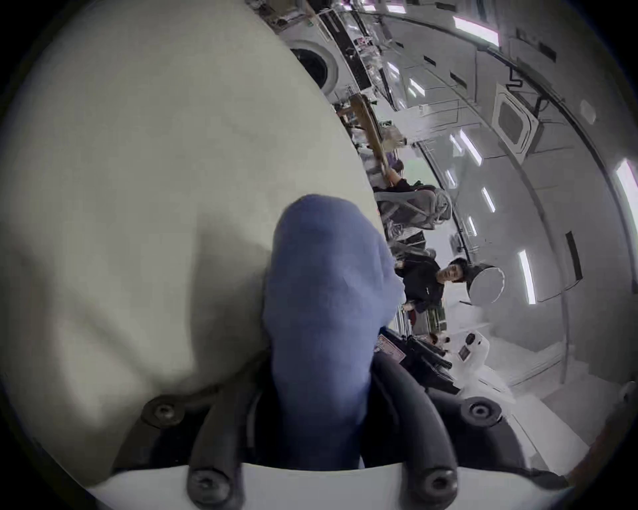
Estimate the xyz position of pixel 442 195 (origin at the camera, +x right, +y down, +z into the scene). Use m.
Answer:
(0.976, -0.473, 1.244)

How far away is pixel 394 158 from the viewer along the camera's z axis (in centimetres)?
181.1

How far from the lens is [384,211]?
151.0 centimetres

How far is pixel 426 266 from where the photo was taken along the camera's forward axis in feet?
4.793

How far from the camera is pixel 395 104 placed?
565.5 cm

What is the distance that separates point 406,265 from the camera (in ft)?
5.167

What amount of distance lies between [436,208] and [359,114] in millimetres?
928

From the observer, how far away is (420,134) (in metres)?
5.095

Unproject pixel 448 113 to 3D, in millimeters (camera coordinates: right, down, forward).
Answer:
(4310, -4760, 4125)

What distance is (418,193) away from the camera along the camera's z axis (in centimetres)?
127.3

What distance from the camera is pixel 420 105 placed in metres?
4.523

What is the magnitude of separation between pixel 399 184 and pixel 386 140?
384 mm

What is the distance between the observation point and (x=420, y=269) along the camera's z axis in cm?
147.4

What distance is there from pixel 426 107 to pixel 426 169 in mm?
2693

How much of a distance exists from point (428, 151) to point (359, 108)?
7.792 meters

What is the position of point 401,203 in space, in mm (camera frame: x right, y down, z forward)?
(664, -417, 1394)
